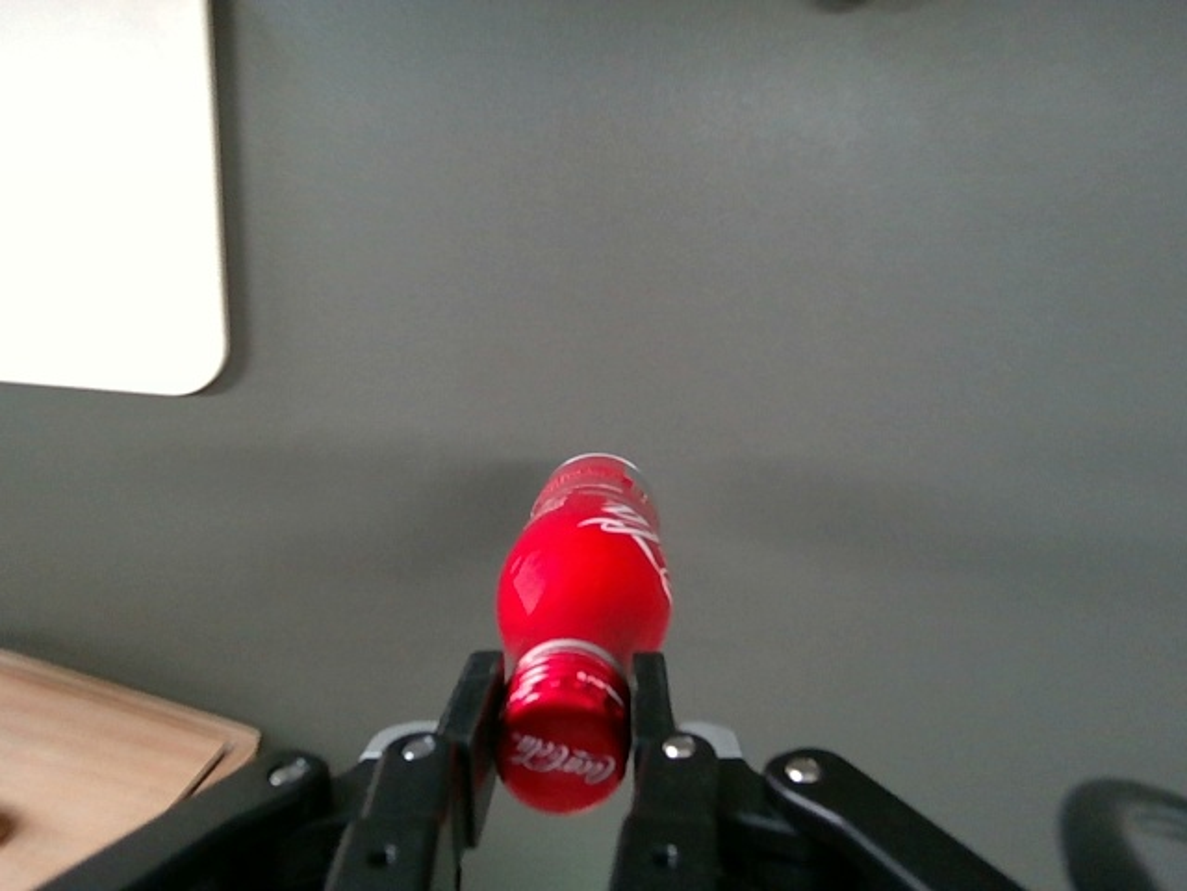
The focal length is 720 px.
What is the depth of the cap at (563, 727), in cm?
13.3
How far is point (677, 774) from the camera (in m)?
0.101
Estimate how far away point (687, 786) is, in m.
0.098
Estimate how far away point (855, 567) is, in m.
0.459
